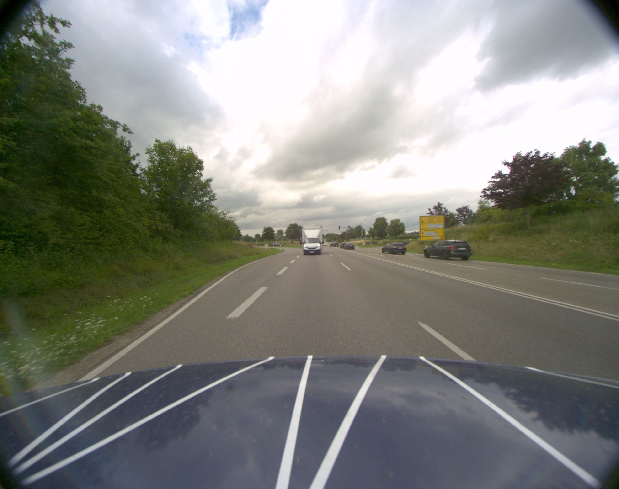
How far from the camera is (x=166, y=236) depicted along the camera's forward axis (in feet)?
57.0

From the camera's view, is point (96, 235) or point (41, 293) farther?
point (96, 235)

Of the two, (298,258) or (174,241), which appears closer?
(174,241)

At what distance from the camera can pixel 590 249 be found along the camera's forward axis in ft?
46.1

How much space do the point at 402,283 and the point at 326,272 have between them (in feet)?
13.6

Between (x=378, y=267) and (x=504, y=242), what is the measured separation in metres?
17.6

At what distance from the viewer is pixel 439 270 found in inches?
476

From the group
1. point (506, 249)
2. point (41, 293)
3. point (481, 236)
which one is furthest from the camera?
point (481, 236)

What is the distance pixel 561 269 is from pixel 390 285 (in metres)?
12.4

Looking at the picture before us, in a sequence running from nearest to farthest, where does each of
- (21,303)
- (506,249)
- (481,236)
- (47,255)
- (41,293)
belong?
(21,303) < (41,293) < (47,255) < (506,249) < (481,236)

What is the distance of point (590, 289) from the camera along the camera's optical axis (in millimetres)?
7331

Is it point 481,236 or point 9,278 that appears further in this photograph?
point 481,236

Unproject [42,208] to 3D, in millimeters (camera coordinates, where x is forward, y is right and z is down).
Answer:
(7997, -9870, -1400)

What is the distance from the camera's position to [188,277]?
12.0m

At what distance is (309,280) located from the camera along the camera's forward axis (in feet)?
30.7

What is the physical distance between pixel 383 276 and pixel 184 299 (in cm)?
803

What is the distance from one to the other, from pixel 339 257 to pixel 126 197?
1702 cm

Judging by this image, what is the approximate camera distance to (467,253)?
16.3m

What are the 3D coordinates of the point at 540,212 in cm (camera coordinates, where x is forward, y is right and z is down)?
(2590, 2735, -410)

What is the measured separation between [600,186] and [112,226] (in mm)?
44419

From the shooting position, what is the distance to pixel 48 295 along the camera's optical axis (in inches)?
247

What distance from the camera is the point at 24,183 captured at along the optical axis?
25.7ft

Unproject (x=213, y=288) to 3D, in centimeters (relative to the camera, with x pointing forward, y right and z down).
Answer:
(834, -374, 161)
